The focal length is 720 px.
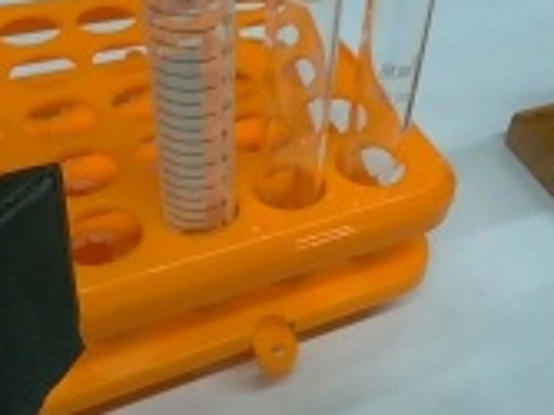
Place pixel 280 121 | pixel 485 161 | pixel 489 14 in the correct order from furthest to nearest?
pixel 489 14, pixel 485 161, pixel 280 121

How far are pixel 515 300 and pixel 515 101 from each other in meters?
0.105

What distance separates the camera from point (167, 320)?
0.176 m

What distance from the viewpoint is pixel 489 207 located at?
9.56 inches

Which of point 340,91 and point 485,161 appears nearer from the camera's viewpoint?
point 340,91

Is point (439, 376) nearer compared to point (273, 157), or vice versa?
point (273, 157)

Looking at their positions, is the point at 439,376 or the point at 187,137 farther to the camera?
the point at 439,376

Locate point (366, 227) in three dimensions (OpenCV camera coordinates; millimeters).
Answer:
(22, 5, 173)

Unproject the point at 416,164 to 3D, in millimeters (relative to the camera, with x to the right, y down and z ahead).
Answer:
(36, -11, 185)

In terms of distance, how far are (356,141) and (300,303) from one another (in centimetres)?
4.4

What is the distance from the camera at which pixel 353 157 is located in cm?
17.8

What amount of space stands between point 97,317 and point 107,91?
7.2 centimetres

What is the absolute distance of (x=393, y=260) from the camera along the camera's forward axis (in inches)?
7.62

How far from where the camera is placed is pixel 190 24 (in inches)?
4.98

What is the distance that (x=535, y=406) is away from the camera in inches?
7.44

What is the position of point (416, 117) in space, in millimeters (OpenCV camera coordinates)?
(55, -35, 277)

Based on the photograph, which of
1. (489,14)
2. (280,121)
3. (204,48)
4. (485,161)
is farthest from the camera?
(489,14)

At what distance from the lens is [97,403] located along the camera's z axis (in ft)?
0.575

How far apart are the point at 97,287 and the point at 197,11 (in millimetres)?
62

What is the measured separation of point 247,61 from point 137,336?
0.086 m

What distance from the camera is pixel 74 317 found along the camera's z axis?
8.9 centimetres

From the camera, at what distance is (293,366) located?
19.7 cm

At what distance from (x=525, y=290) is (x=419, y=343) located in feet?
0.135
